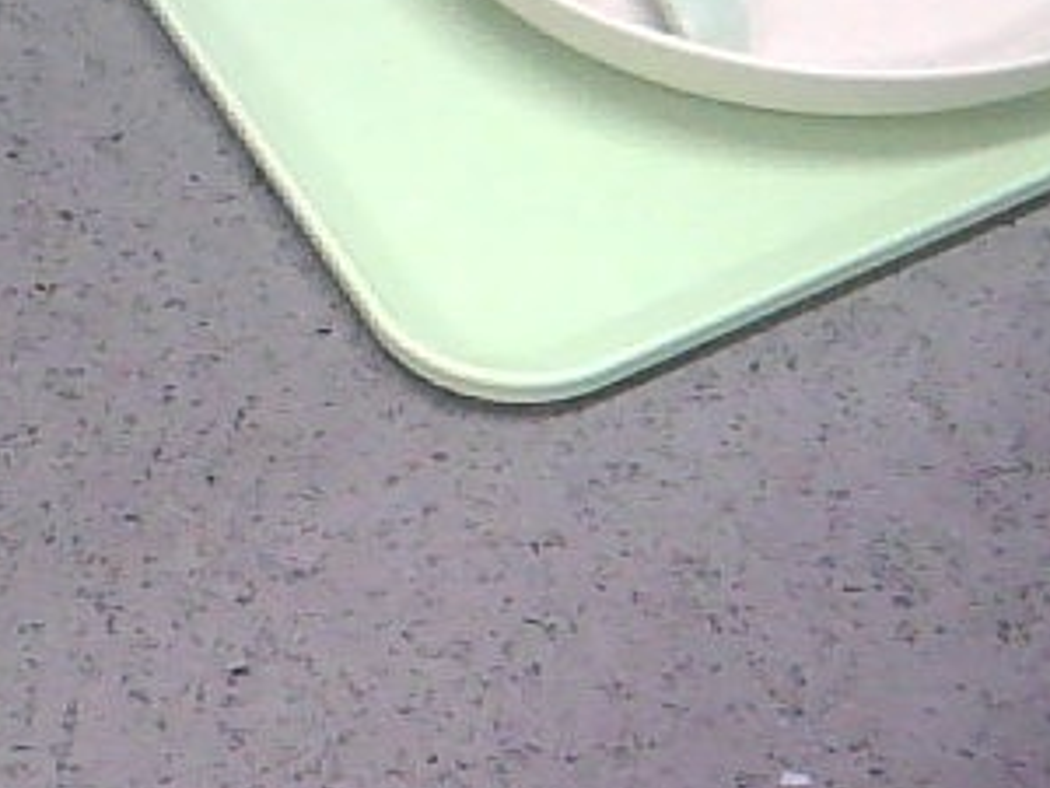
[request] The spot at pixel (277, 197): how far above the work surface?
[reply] 0 mm
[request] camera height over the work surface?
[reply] 273 mm
